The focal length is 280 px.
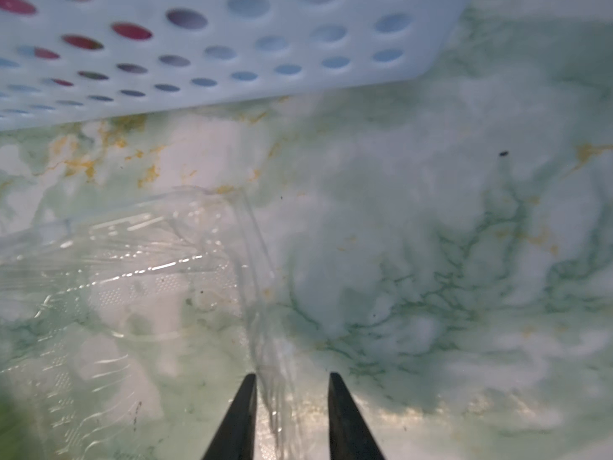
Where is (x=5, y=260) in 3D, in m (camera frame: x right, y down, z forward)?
(-0.169, 0.016, 0.144)

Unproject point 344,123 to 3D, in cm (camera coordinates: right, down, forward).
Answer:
(1.4, -3.8, 10.9)

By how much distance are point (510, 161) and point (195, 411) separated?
0.16m

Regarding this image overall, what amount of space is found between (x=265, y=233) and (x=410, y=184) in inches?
2.29

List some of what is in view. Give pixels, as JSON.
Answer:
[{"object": "clear panel", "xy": [172, 261]}]

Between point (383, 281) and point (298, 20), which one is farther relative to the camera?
point (383, 281)

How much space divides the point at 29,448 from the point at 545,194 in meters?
0.27

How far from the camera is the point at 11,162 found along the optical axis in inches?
5.52

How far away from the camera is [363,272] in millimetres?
111

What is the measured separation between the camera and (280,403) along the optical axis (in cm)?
11.9

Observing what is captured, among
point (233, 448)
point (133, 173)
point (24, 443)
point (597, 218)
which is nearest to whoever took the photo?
point (233, 448)

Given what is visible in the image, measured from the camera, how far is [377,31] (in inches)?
2.99

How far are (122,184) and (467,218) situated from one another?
0.15 m

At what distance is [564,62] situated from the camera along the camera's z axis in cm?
9.7

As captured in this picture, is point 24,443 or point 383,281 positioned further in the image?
point 24,443

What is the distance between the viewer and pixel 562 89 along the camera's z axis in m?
0.10

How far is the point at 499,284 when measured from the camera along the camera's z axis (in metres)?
0.10

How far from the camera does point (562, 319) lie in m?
0.10
